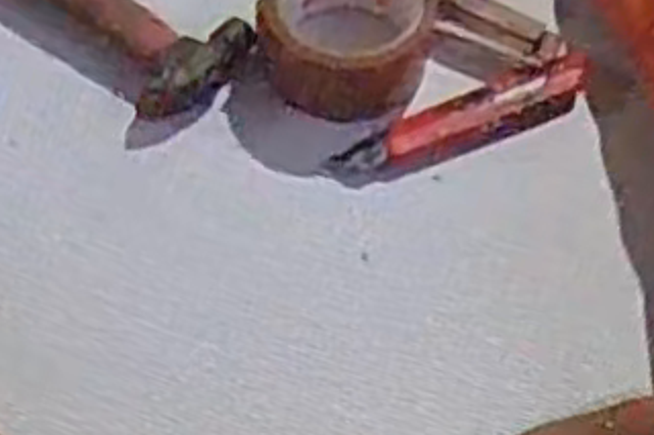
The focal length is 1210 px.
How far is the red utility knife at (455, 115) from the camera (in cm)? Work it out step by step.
Edge pixels: (333, 175), (585, 74)
Actual size across the view ≈ 15.7 cm
Apparent size = √((585 − 333)² + (175 − 74)²) = 271 px
Distance from the camera = focal length × actual size / apparent size = 1210 × 15.7 / 271 = 70.1 cm
